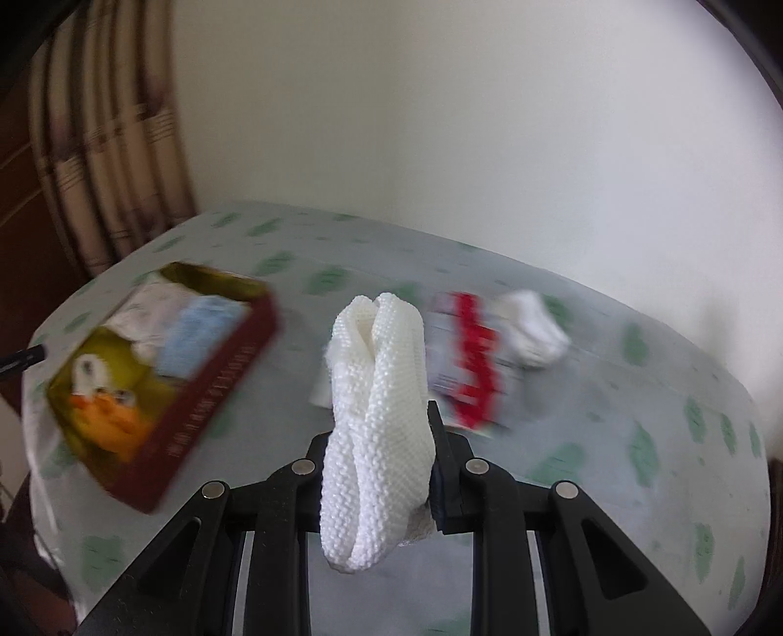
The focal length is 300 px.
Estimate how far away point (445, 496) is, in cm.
6.9
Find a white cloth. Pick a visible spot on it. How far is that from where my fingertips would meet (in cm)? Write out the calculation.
Where the fingertips would meet: pixel (391, 414), depth ≈ 12.9 cm
White cloth: pixel (379, 458), depth ≈ 7.2 cm
Ahead = object depth - fingertip depth = 7.2 - 12.9 = -5.7 cm
Right of the fingertips ≈ -0.3 cm
Down from the fingertips ≈ -0.4 cm
Straight-line distance = √(ahead² + right² + down²) = √((-5.7)² + (-0.3)² + (-0.4)²) = 5.7 cm
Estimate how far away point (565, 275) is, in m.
0.37
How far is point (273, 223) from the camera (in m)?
0.49
